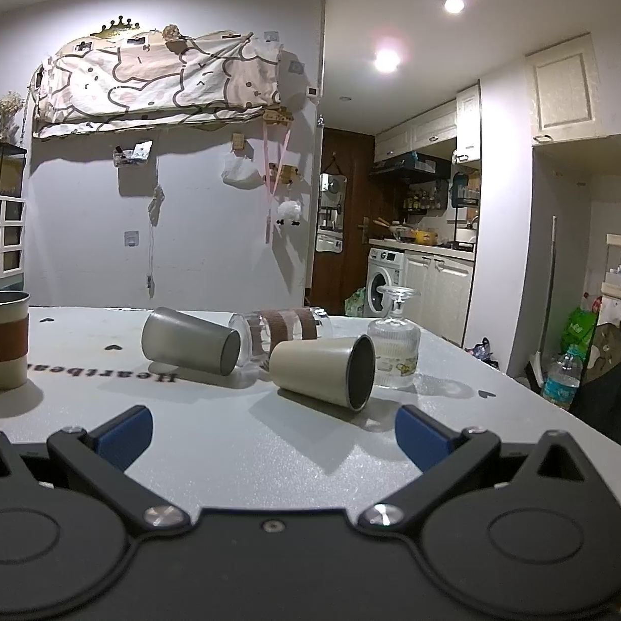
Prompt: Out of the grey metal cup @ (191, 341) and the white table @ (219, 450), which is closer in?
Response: The white table is closer to the camera.

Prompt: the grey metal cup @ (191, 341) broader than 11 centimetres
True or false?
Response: False.

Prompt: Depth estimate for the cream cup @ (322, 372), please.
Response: I'd estimate 36.8 centimetres.

